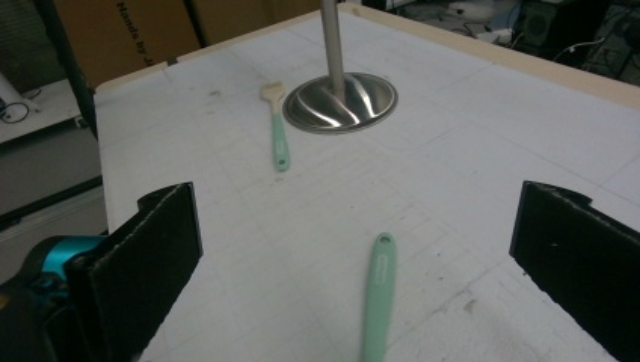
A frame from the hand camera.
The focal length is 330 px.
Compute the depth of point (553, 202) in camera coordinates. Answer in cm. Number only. 7.4
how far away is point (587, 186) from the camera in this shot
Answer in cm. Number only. 26.8
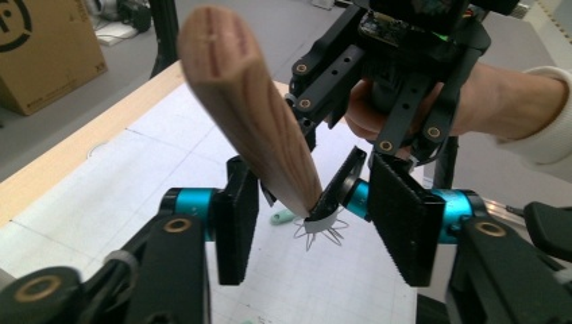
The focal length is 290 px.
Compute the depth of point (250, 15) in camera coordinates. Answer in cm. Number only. 247.6
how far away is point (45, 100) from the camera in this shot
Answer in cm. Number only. 143.4
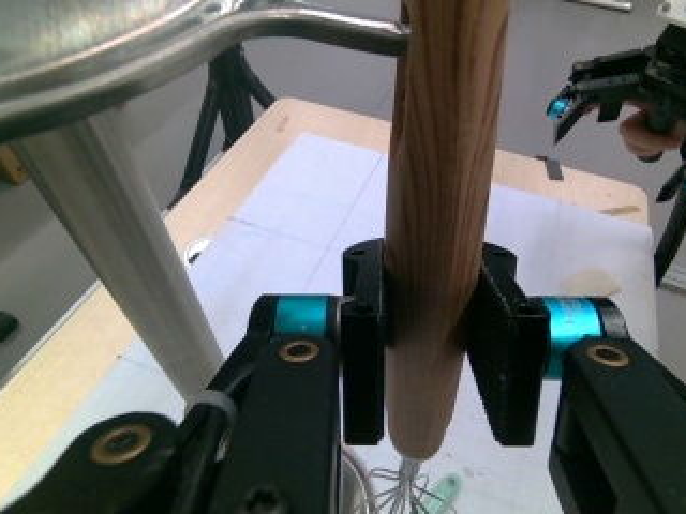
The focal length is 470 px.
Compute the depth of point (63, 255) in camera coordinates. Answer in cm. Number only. 135.7
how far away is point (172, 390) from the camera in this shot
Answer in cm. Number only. 43.8
